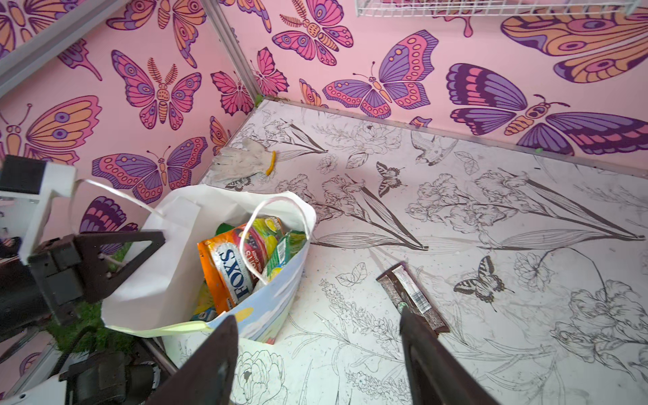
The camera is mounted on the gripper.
Query: In this image, which is closer: the spot at 56,330 or the spot at 449,291?
Result: The spot at 449,291 is closer.
Query: In this image, which is closer: the spot at 522,66 or the spot at 78,276?
Result: The spot at 78,276 is closer.
Query: What distance is the spot at 579,99 from the camera at? Answer in centimeters.
Result: It's 41.5 cm away.
Query: the depth at the spot at 414,226? Answer in centimeters.
Result: Maybe 48.5 cm.
